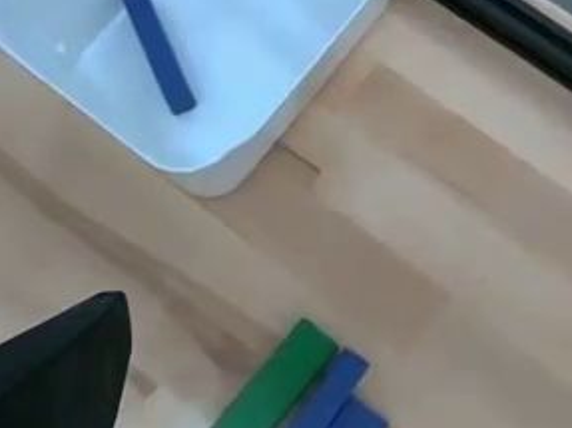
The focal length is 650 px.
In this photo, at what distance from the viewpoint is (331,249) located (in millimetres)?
355

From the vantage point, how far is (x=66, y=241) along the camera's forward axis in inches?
14.29

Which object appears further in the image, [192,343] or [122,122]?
[122,122]

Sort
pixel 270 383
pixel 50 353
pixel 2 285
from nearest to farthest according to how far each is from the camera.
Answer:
pixel 50 353, pixel 270 383, pixel 2 285

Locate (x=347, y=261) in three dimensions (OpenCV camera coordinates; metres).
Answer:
(0.034, 0.026, 0.353)

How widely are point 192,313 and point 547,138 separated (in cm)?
22.2

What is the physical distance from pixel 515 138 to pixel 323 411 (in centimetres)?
18.6

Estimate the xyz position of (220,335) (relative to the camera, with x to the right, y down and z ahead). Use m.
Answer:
(-0.034, 0.065, 0.347)

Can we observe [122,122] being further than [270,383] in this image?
Yes

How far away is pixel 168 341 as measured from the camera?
348 millimetres

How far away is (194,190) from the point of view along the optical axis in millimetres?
350

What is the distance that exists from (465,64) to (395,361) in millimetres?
176

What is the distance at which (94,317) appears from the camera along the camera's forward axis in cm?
9.4

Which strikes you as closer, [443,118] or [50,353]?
[50,353]

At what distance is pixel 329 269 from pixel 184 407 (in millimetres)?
105

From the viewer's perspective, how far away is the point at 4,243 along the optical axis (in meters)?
0.36

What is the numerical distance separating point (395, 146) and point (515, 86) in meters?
0.08

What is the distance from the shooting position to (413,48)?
1.248 feet

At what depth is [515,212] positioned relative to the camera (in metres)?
0.35

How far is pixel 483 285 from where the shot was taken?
34.7cm

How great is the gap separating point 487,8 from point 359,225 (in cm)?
14.6

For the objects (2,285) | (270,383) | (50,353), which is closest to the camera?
(50,353)

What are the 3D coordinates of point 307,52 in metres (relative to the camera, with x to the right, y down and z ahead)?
(0.013, -0.094, 0.378)
